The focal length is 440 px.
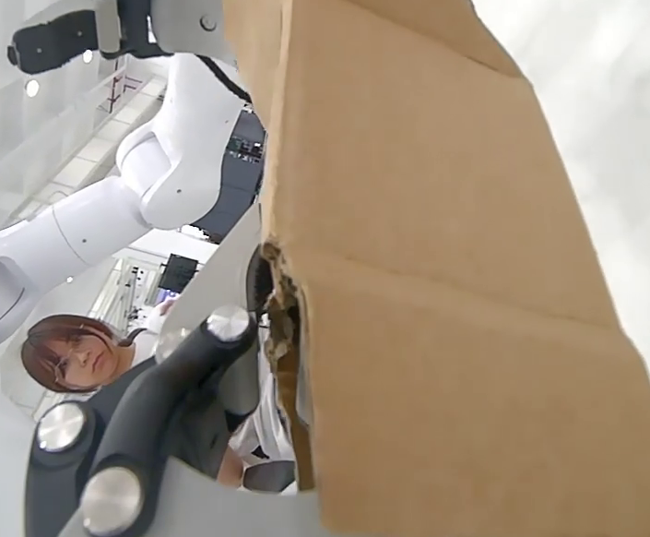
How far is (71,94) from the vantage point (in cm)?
525.2

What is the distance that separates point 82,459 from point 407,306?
55 mm

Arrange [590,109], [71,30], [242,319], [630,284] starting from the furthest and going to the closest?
[590,109]
[630,284]
[71,30]
[242,319]

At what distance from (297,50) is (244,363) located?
6.4cm

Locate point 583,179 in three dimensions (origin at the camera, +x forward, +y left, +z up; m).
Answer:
(0.314, -0.185, 0.063)

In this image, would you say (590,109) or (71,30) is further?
(590,109)

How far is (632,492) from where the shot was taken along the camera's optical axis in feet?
0.226

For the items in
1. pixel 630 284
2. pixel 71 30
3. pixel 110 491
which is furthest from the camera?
pixel 630 284

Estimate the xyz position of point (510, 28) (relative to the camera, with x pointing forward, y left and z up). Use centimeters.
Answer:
(42.4, -19.2, 24.6)

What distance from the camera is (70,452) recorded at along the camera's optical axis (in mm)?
70

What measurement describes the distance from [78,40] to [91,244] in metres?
0.353

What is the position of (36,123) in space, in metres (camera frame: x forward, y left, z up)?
(4.834, 3.515, 1.723)

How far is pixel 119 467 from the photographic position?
2.45 inches

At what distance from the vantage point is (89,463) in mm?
70

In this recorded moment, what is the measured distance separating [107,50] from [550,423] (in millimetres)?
215

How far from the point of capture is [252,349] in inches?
3.29

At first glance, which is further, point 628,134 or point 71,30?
point 628,134

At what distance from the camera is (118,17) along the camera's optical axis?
0.178 meters

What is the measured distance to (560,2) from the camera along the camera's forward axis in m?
0.356

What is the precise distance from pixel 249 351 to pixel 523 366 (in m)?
0.046

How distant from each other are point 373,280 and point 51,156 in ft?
20.723

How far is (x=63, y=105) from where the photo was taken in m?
5.191
